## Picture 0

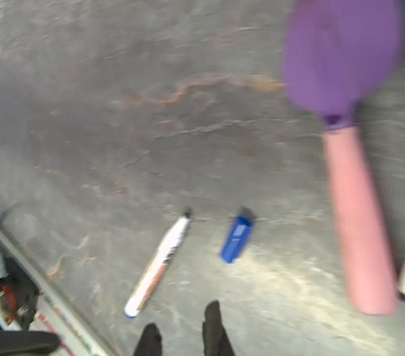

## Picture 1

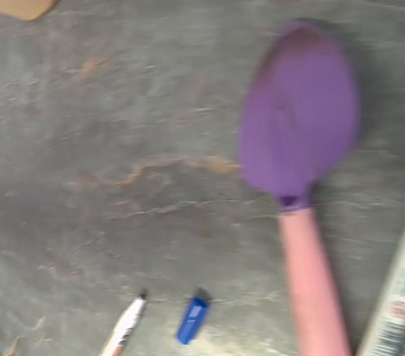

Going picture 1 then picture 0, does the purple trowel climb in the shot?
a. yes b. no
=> a
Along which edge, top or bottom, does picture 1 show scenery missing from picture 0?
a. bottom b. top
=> b
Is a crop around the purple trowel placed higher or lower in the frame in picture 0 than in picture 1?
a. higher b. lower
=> a
